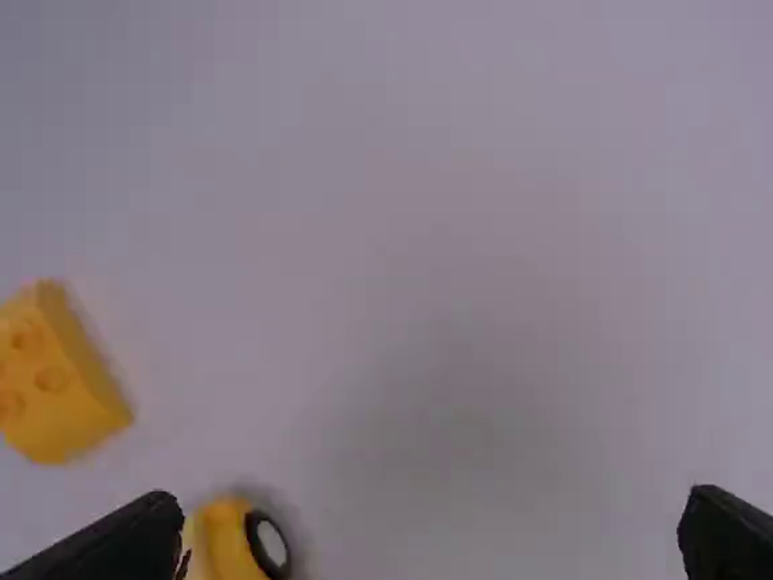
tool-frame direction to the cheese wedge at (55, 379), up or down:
Down
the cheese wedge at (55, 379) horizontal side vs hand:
Left
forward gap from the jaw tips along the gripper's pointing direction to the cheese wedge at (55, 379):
8.1 cm
